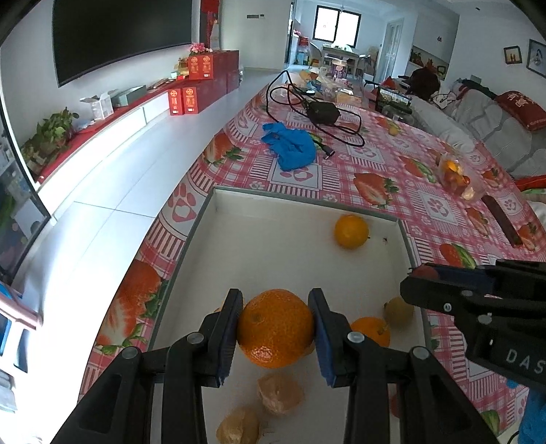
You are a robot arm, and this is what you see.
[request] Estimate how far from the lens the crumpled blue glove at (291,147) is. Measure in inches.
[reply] Approx. 13.8 in
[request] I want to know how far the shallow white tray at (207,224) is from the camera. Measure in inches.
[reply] Approx. 8.5 in
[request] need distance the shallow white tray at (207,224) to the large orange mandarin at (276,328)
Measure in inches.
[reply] Approx. 6.0 in
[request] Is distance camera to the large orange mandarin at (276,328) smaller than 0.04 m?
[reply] No
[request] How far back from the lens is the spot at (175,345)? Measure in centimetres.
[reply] Approx. 6.7 cm
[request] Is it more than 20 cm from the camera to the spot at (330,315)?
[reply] No
